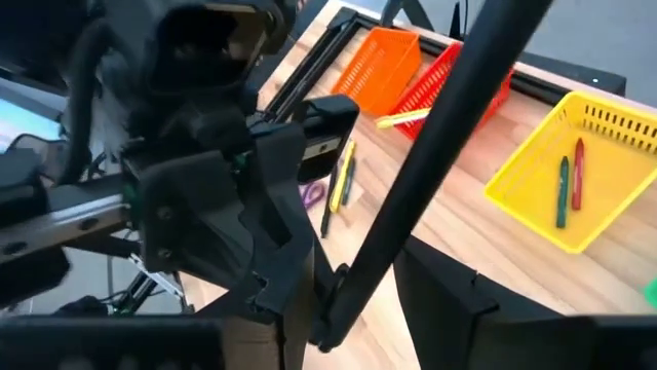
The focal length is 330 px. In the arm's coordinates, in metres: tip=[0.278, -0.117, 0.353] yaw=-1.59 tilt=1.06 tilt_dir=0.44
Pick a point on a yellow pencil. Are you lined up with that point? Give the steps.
Yellow pencil: pixel (404, 119)
Where the gripper would land if lowered vertically: (539, 340)
Error right in the picture ≈ -0.081 m
Error up in the picture ≈ 0.301 m
Picture right, in the arm's axes = (cos(yaw), sin(yaw)) = (cos(-1.59), sin(-1.59)) = (-0.019, -1.000)
Picture up, in the arm's axes = (-sin(yaw), cos(yaw)) = (1.000, -0.019)
Move = error right * picture right + error up * picture up = -0.081 * (-0.019, -1.000) + 0.301 * (1.000, -0.019) = (0.303, 0.075) m
New position = tip + move = (0.278, -0.117) + (0.303, 0.075) = (0.581, -0.042) m
Distance to move = sqrt(0.303^2 + 0.075^2) = 0.312 m
Lined up (within 0.02 m)? 0.312 >= 0.02, so no
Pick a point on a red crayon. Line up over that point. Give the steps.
Red crayon: pixel (580, 163)
Where the gripper would land if lowered vertically: (539, 340)
Error right in the picture ≈ 0.097 m
Error up in the picture ≈ 0.179 m
Picture right, in the arm's axes = (cos(yaw), sin(yaw)) = (cos(-1.59), sin(-1.59)) = (-0.019, -1.000)
Picture up, in the arm's axes = (-sin(yaw), cos(yaw)) = (1.000, -0.019)
Move = error right * picture right + error up * picture up = 0.097 * (-0.019, -1.000) + 0.179 * (1.000, -0.019) = (0.177, -0.100) m
New position = tip + move = (0.278, -0.117) + (0.177, -0.100) = (0.455, -0.217) m
Distance to move = sqrt(0.177^2 + (-0.100)^2) = 0.203 m
Lined up before moving (within 0.02 m)? 0.203 >= 0.02, so no
